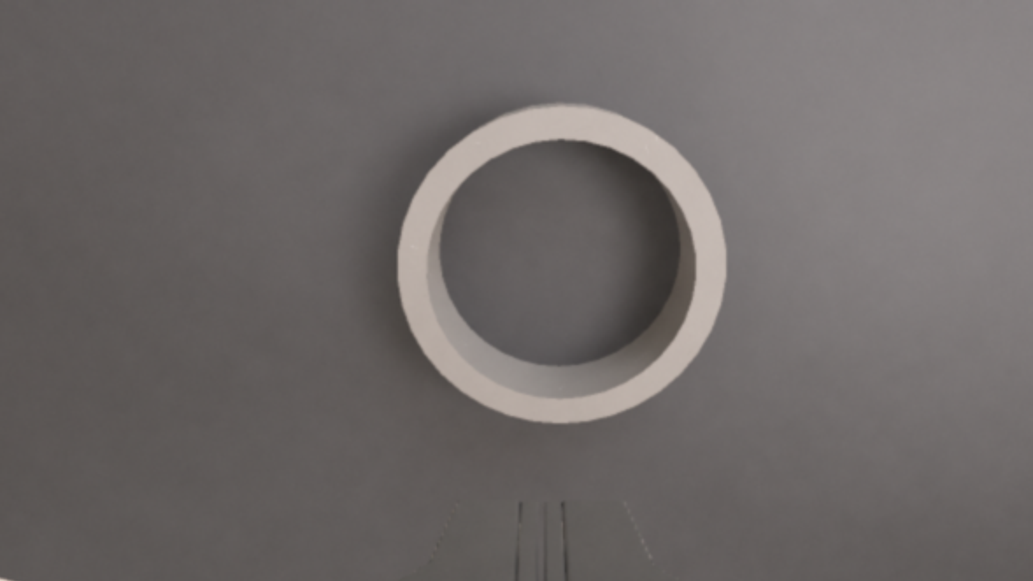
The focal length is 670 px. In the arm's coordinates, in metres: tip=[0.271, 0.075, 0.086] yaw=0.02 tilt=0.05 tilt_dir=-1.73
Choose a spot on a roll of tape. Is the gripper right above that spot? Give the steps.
Roll of tape: at (590, 380)
Where the gripper would land: (544, 283)
Error right in the picture ≈ 0.014 m
Error up in the picture ≈ -0.027 m
Picture right, in the arm's axes = (cos(yaw), sin(yaw)) = (cos(0.02), sin(0.02)) = (1.000, 0.020)
Picture up, in the arm's axes = (-sin(yaw), cos(yaw)) = (-0.020, 1.000)
Move = error right × picture right + error up × picture up = 0.014 × (1.000, 0.020) + (-0.027) × (-0.020, 1.000) = (0.015, -0.027) m
Target = tip + move = (0.271, 0.075) + (0.015, -0.027) = (0.286, 0.048) m
Distance to move = √(0.015² + (-0.027)²) = 0.031 m
Lined up (within 0.02 m)? 0.031 ≥ 0.02, so no
